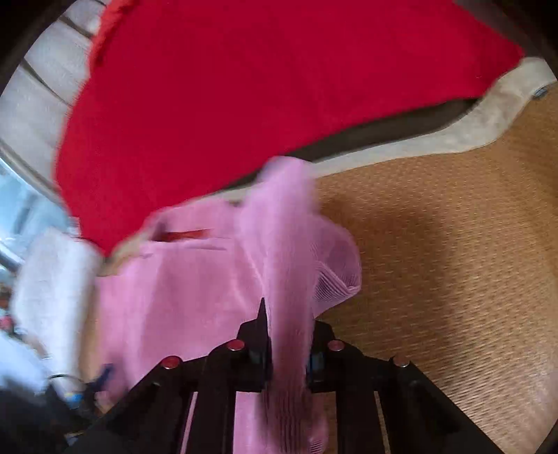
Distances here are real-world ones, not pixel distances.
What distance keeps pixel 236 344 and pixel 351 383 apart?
0.051m

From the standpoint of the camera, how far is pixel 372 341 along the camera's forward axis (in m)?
0.155

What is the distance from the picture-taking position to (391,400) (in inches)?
2.30

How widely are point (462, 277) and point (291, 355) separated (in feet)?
0.558

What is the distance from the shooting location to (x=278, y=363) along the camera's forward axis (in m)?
0.086

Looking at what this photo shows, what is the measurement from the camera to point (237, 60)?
214 mm

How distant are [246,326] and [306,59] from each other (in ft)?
0.951

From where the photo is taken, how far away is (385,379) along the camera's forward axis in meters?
0.067

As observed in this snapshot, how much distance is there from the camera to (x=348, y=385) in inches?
2.38

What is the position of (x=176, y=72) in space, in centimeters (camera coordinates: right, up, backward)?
(-16.9, 27.7, -23.7)

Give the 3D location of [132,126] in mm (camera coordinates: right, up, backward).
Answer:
(-289, 225, -298)

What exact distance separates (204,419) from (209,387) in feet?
0.047

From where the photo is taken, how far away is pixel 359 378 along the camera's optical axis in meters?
0.063

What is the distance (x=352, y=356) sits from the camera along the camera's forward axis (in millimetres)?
76

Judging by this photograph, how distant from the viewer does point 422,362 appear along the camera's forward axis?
126mm

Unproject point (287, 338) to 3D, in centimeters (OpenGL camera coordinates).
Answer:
(0.3, -4.4, -9.2)
